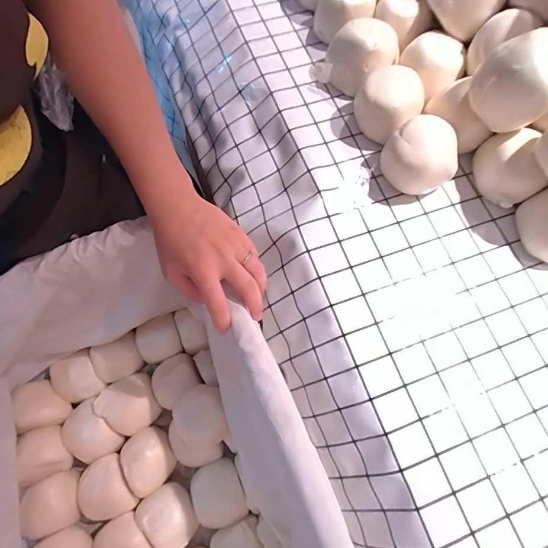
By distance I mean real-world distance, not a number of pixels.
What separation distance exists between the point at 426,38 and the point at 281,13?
261mm

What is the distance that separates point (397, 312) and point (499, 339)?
4.58 inches

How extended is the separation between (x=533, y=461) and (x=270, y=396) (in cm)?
27.6

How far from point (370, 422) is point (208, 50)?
2.045 feet

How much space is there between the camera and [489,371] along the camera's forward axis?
1.285 feet

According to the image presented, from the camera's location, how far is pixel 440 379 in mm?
383

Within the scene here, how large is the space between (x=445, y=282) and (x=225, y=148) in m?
0.377

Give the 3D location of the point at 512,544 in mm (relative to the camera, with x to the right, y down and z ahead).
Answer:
(226, 255, 337)

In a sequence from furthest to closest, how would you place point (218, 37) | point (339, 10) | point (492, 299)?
1. point (218, 37)
2. point (339, 10)
3. point (492, 299)

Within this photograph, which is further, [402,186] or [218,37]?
[218,37]

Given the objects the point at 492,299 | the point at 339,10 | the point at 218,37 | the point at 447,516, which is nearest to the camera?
the point at 447,516

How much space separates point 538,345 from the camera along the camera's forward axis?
0.402m

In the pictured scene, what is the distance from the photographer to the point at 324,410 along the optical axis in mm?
414

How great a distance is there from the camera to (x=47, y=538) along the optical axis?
0.484 metres

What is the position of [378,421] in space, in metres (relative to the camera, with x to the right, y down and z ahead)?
(0.109, 0.153, 0.372)

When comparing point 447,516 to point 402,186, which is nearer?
point 447,516

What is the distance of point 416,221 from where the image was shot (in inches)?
17.94

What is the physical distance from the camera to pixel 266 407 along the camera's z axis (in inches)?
13.40

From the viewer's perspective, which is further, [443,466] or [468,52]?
[468,52]

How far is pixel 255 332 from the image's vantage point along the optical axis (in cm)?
36.4

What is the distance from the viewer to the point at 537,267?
1.423 ft

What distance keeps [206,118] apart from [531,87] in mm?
448

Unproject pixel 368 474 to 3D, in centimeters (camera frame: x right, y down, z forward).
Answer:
(10.1, 21.3, 37.7)
